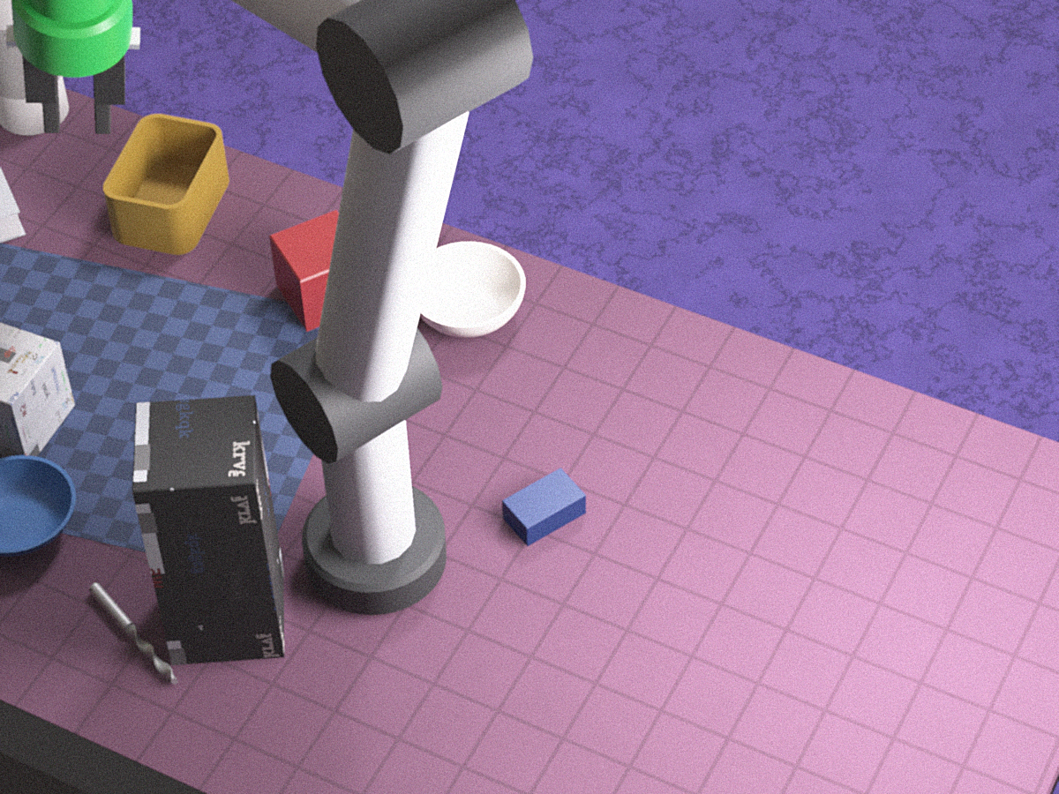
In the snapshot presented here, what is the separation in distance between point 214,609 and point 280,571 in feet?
0.252

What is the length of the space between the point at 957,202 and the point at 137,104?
1.130 m

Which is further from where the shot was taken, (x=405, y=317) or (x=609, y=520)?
(x=609, y=520)

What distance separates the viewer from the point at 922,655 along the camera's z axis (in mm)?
1683

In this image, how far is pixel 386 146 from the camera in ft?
4.150

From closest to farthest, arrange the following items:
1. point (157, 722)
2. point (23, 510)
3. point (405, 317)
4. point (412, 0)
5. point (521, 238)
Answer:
point (412, 0) < point (405, 317) < point (157, 722) < point (23, 510) < point (521, 238)

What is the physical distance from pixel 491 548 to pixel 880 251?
1523 millimetres

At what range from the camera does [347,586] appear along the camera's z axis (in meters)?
1.691

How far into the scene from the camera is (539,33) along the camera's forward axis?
3.457 metres

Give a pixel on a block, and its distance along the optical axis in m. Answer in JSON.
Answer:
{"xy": [544, 506], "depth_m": 1.746}

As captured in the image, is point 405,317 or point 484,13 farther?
point 405,317

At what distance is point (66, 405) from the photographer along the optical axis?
1833 mm

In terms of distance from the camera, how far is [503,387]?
1.850m

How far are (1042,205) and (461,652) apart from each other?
1.739 metres

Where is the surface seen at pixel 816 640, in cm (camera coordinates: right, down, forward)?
(19.9, 16.9, 169.3)

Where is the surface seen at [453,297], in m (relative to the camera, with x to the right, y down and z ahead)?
(-0.060, -0.078, 1.906)

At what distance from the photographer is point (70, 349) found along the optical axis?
188.3 centimetres

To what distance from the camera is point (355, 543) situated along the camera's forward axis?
168.5cm
